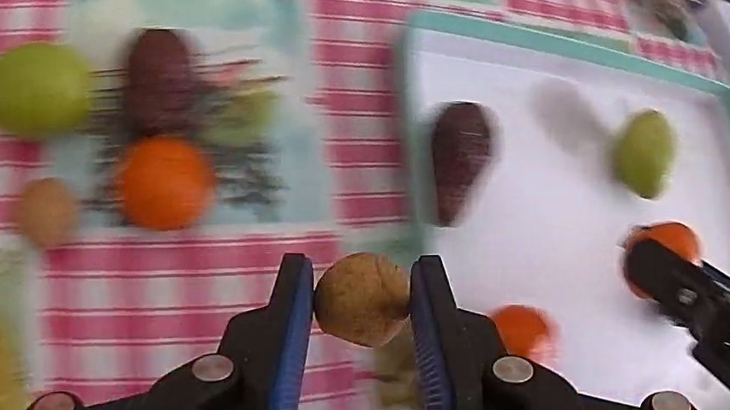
Query: How long is the big dark wrinkled fruit at <463, 132>, as best you can tell? Reply in plain English.
Result: Physically, the big dark wrinkled fruit at <463, 132> is about 46 millimetres in length.
Query: Seen from the camera, which is farther off, the green fruit at <34, 89> or the white tray at <543, 224>? Reply in plain English.
Result: When the green fruit at <34, 89> and the white tray at <543, 224> are compared by camera distance, the farther is the white tray.
Query: Camera-wise, the small tan round fruit at <48, 209> or the big dark wrinkled fruit at <463, 132>, which is closer? Reply in plain English.
Result: Out of the small tan round fruit at <48, 209> and the big dark wrinkled fruit at <463, 132>, closest to the camera is the small tan round fruit.
Query: distance from the white tray at <543, 224> to the green fruit at <34, 89>? Reply in plain English.
Result: The distance of the white tray at <543, 224> from the green fruit at <34, 89> is about 237 millimetres.
